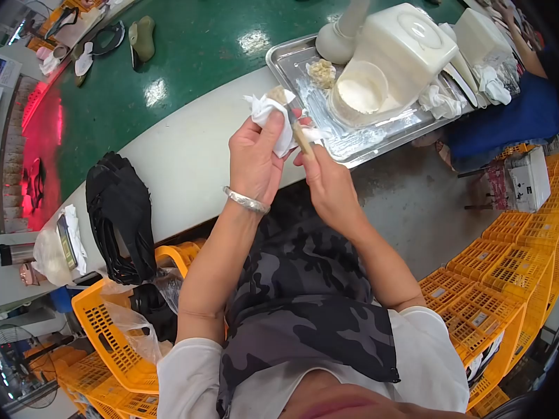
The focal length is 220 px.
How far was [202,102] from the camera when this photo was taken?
14.78 inches

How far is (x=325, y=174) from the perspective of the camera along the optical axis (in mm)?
252

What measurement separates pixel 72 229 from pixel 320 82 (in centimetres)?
72.9

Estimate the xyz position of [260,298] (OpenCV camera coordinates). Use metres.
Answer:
(-0.034, 0.168, 0.378)

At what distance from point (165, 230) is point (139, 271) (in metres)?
0.10

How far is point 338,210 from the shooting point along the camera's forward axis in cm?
26.0

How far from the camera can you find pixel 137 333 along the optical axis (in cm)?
70.6

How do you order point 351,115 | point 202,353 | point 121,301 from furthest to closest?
point 121,301, point 351,115, point 202,353

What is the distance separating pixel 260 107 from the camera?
21.5cm

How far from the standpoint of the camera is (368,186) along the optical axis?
1143 millimetres

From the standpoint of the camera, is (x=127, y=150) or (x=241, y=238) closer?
(x=241, y=238)

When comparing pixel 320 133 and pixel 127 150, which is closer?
pixel 320 133

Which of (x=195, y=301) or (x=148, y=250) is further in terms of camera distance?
(x=148, y=250)

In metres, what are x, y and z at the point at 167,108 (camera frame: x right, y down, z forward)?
(-0.272, -0.251, 0.437)

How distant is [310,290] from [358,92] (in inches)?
14.33

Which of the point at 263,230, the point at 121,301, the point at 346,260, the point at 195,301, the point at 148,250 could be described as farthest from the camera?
the point at 121,301

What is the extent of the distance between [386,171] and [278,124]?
112.1cm

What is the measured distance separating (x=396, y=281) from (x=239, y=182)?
0.27 m

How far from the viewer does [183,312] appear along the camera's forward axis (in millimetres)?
274

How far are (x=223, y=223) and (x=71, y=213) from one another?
55.8cm

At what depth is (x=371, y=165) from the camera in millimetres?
1126

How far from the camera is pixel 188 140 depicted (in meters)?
0.38

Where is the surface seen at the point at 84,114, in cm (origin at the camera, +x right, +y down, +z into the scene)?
(-68.4, -34.0, 46.5)
